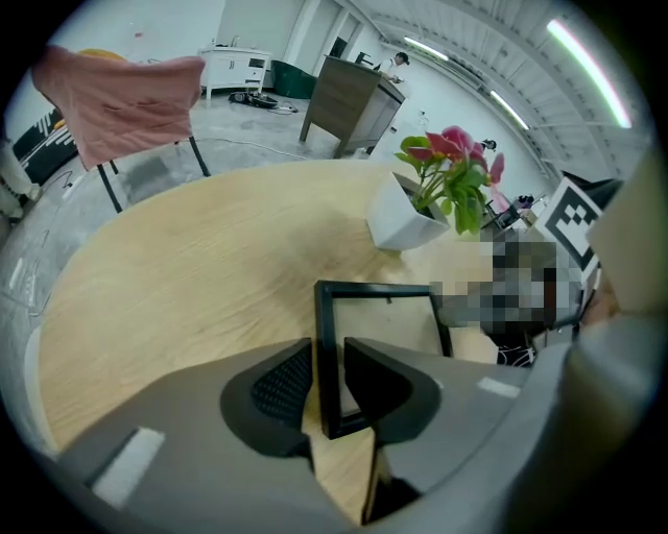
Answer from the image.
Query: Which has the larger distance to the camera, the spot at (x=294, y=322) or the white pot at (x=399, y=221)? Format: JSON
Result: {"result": "white pot at (x=399, y=221)"}
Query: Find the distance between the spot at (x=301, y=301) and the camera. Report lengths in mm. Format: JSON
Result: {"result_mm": 124}
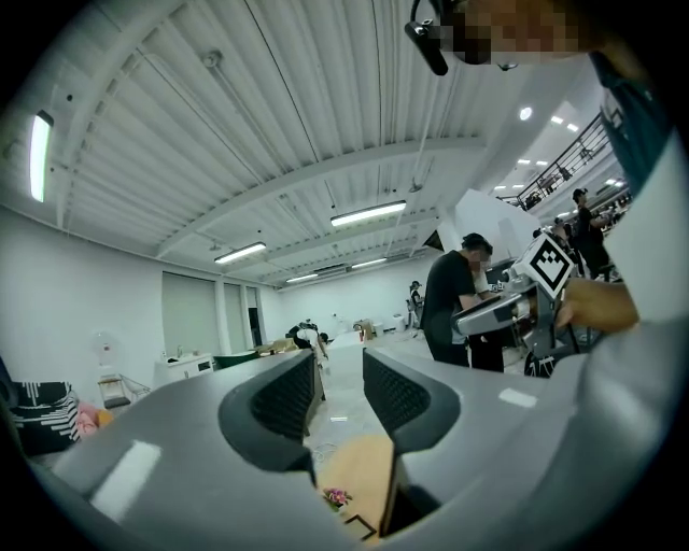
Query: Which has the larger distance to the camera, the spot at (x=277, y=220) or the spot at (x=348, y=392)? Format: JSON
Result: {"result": "spot at (x=277, y=220)"}
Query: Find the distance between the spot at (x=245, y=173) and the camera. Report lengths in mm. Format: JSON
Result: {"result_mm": 1525}
